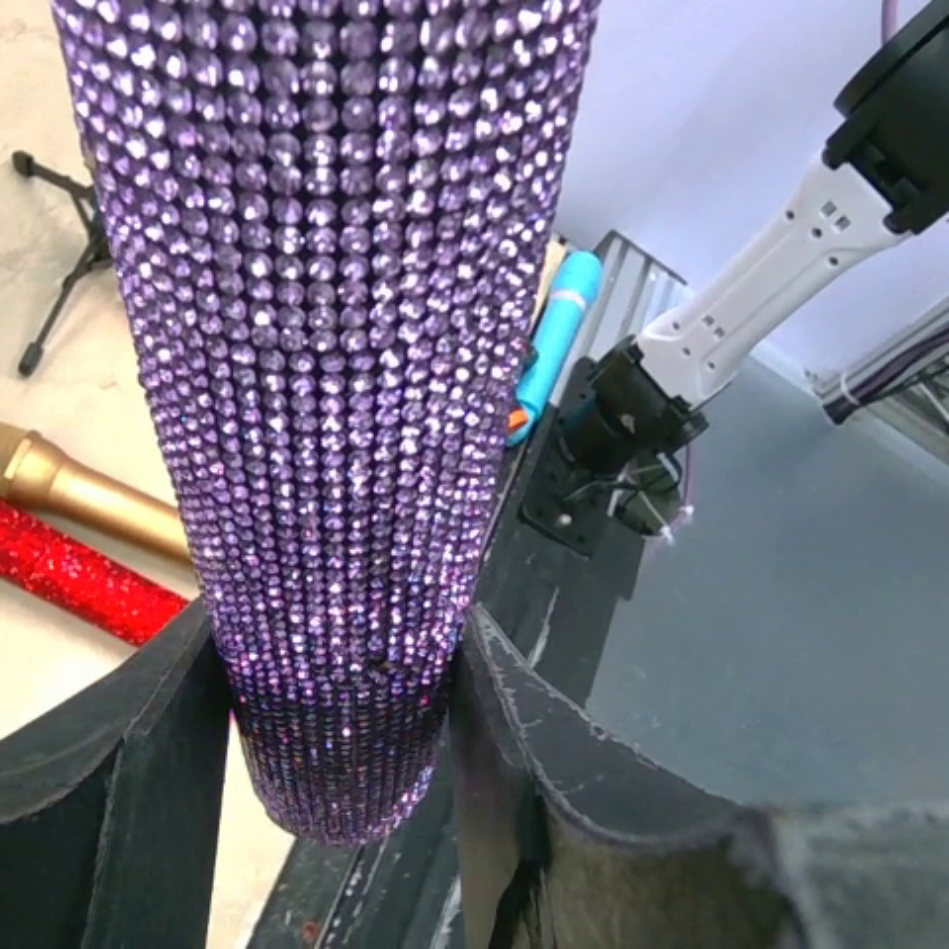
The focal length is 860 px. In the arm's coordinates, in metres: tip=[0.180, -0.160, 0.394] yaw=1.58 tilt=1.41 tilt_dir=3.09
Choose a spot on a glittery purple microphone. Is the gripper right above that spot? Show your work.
Glittery purple microphone: at (327, 137)
Spot straight below the gripper: (116, 882)
Gap right in the image ~ -0.033 m, ignoring height (the point only appears right of the landing spot because of the viewpoint)
Gap up in the image ~ -0.008 m, ignoring height (the point only appears above the landing spot because of the viewpoint)
Image right, in the arm's axes = (cos(yaw), sin(yaw)) = (cos(1.58), sin(1.58)) = (-0.009, 1.000)
Image up, in the arm's axes = (-sin(yaw), cos(yaw)) = (-1.000, -0.009)
Move = gap right * image right + gap up * image up = -0.033 * (-0.009, 1.000) + (-0.008) * (-1.000, -0.009) = (0.008, -0.033) m
Target = tip + move = (0.180, -0.160) + (0.008, -0.033) = (0.188, -0.193) m
Length of the move = sqrt(0.008**2 + (-0.033)**2) = 0.034 m
Lined up (within 0.02 m)? 0.034 >= 0.02, so no
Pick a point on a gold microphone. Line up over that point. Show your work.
Gold microphone: at (12, 463)
Spot straight below the gripper: (116, 882)
Gap right in the image ~ -0.098 m
Gap up in the image ~ 0.212 m
Image right, in the arm's axes = (cos(yaw), sin(yaw)) = (cos(1.58), sin(1.58)) = (-0.009, 1.000)
Image up, in the arm's axes = (-sin(yaw), cos(yaw)) = (-1.000, -0.009)
Move = gap right * image right + gap up * image up = -0.098 * (-0.009, 1.000) + 0.212 * (-1.000, -0.009) = (-0.211, -0.100) m
Target = tip + move = (0.180, -0.160) + (-0.211, -0.100) = (-0.031, -0.260) m
Length of the move = sqrt((-0.211)**2 + (-0.100)**2) = 0.233 m
Lined up to begin with (within 0.02 m)? 0.233 >= 0.02, so no
